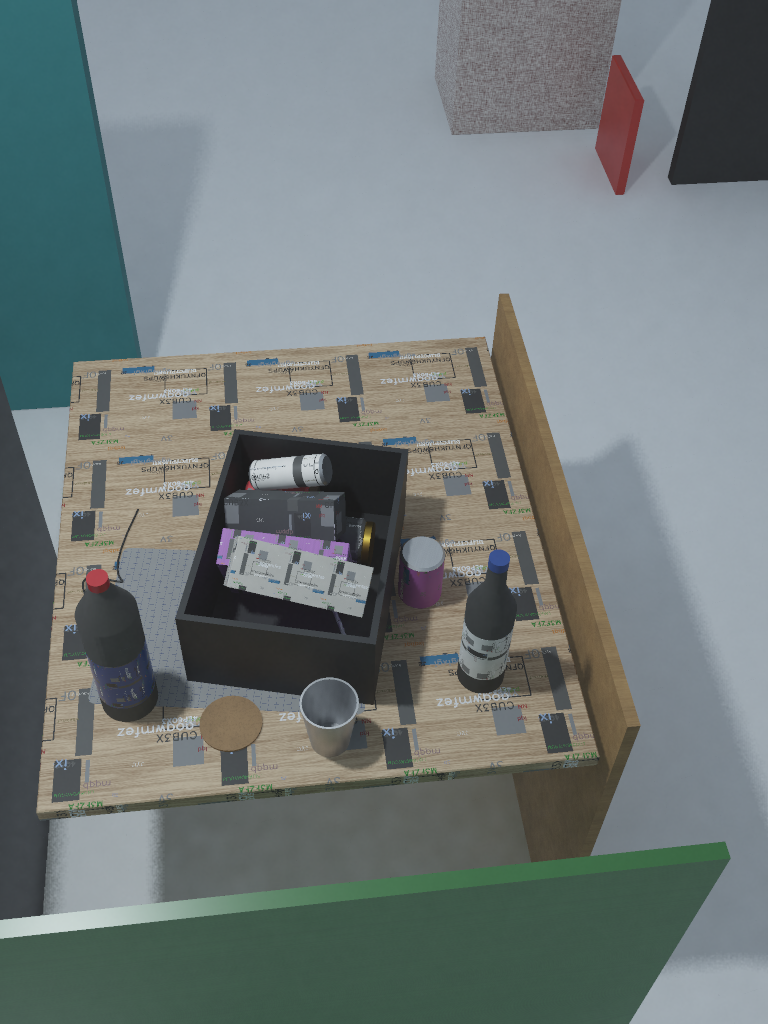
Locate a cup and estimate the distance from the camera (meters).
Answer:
(329,711), 1.738 meters

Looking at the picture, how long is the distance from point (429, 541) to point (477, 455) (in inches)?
13.30

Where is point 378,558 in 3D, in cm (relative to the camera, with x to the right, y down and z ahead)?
(-1.0, 8.1, 197.2)

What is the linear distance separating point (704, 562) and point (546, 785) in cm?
99.6

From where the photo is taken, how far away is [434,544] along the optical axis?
1.86 metres

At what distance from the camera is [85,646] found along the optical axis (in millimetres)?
1620

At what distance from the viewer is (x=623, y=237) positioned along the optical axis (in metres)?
3.88

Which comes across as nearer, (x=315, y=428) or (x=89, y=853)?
(x=315, y=428)

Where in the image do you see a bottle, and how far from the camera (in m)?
(116, 649), 1.606 m

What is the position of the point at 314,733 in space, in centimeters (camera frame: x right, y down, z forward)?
(-10.2, 32.5, 166.1)

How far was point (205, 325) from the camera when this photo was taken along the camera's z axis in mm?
3526

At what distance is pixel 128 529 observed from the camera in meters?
2.00

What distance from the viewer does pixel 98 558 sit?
1.96m

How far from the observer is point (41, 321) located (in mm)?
3030

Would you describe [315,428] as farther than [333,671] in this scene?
Yes

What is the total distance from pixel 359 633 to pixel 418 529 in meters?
0.25

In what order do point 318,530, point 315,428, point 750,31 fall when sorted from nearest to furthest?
point 318,530 < point 315,428 < point 750,31

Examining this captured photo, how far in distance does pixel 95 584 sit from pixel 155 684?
0.923 ft

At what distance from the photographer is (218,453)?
2.13 m
